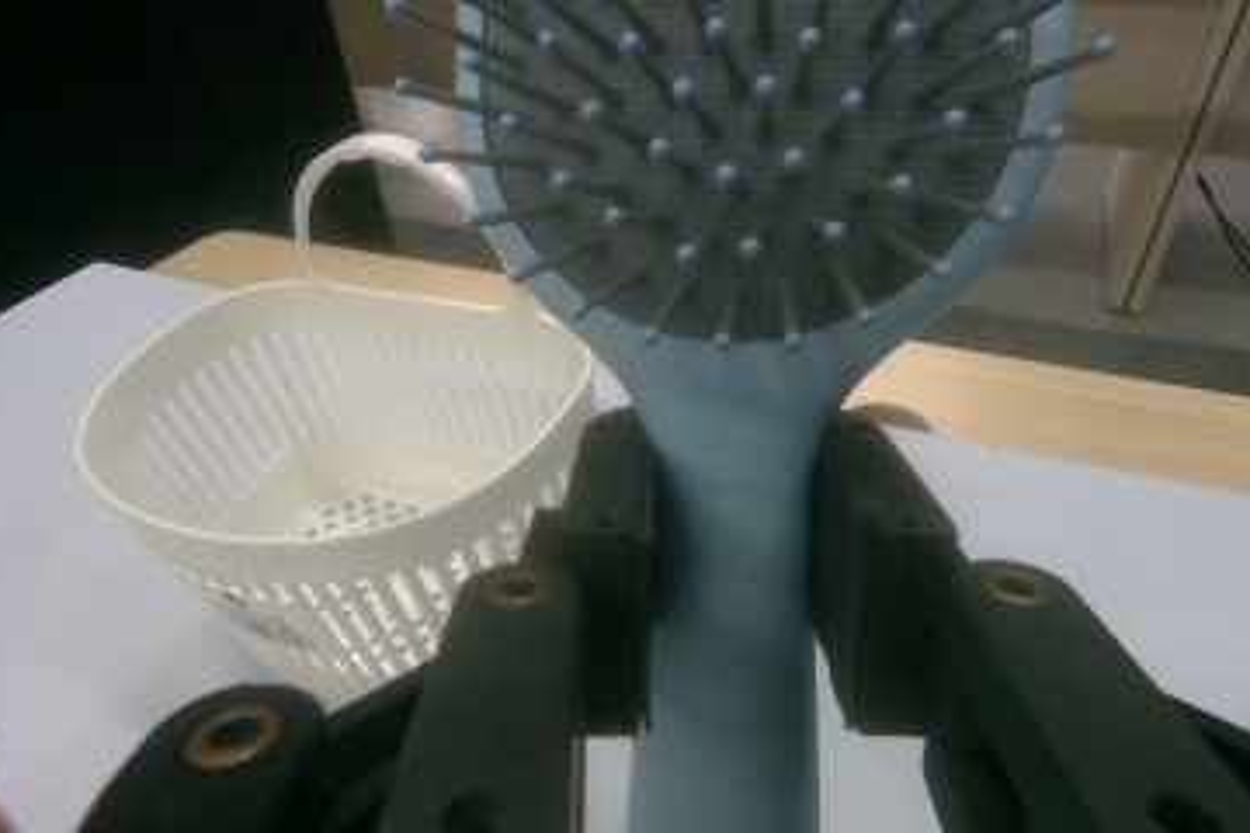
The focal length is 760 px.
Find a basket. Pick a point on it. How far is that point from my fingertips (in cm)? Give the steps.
Where the fingertips would meet: at (718, 460), depth ≈ 11.2 cm
Basket: at (331, 439), depth ≈ 32.4 cm
Forward = object depth − fingertip depth = 32.4 − 11.2 = 21.2 cm
Right of the fingertips ≈ -14.9 cm
Down from the fingertips ≈ 0.3 cm
Total distance = √(forward² + right² + down²) = √(21.2² + (-14.9)² + 0.3²) = 25.9 cm
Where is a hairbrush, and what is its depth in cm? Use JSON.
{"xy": [755, 164], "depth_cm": 7.9}
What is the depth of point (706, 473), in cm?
8.8
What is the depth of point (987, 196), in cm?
7.9
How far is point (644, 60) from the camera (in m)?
0.076
